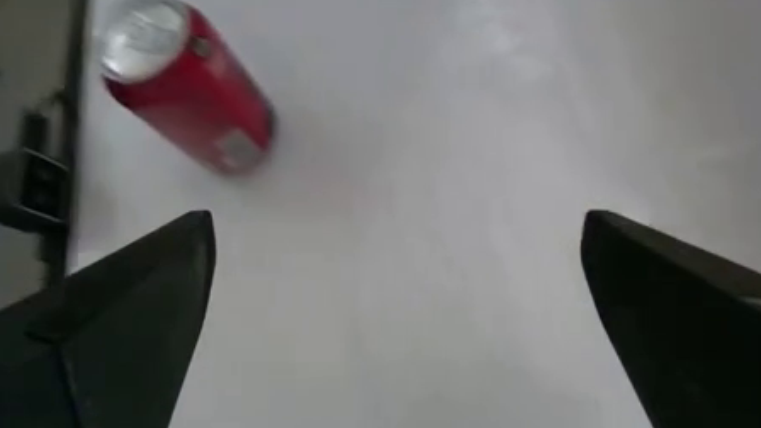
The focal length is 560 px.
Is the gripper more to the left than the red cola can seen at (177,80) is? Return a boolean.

false

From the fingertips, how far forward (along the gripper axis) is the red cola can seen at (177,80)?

about 7.1 inches

